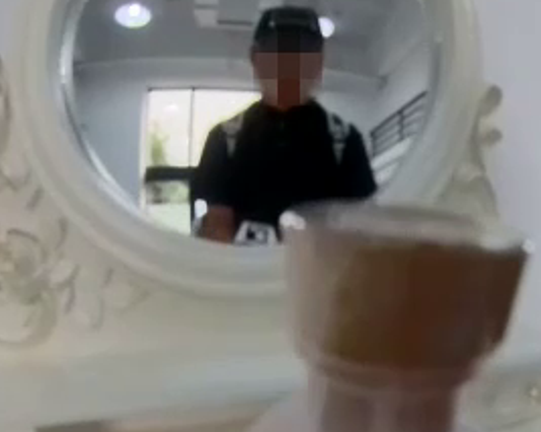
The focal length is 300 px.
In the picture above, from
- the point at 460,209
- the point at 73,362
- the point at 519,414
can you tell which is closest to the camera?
the point at 519,414

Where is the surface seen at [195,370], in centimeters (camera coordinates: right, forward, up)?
(-6.7, 23.4, -12.1)

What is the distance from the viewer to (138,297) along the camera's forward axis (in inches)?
11.79

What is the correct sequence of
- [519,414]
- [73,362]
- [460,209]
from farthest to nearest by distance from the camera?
[460,209], [73,362], [519,414]

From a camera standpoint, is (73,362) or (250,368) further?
(73,362)

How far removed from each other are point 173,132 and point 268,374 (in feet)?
14.604

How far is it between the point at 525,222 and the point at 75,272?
573 millimetres

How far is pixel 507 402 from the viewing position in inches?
7.83

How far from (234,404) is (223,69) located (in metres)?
4.900

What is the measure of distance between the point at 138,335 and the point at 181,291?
6.6cm

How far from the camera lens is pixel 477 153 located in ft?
1.130

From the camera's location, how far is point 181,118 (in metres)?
4.341

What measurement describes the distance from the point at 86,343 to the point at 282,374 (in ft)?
0.708

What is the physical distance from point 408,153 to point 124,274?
0.327 m

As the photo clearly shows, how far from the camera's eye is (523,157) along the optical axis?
0.376m

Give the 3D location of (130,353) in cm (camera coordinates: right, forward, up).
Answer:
(-14.8, 28.9, -12.7)

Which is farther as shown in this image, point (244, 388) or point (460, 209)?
point (460, 209)

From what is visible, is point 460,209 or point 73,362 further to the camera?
point 460,209

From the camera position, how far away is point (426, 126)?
13.60 inches

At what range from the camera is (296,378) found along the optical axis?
8.04 inches

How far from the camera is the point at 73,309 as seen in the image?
29.4cm

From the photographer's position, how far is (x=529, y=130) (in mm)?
384

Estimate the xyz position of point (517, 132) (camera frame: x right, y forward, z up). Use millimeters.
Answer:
(346, 379, 153)
